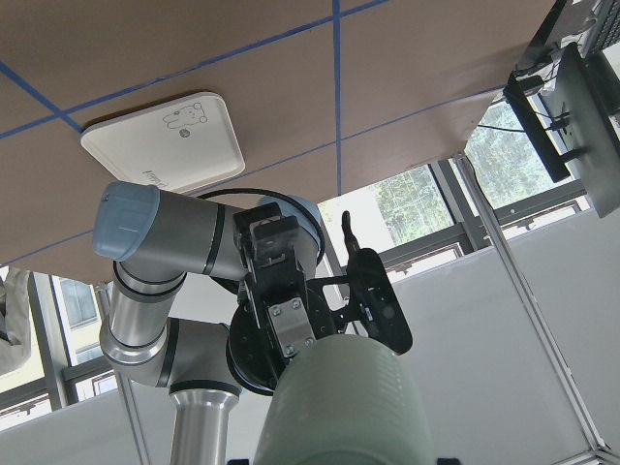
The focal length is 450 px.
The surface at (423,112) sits 39.9 inches from the camera.
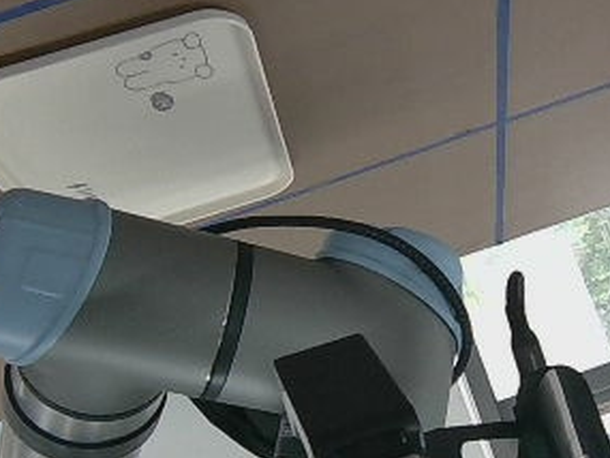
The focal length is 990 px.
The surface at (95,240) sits 16.8 inches from the camera.
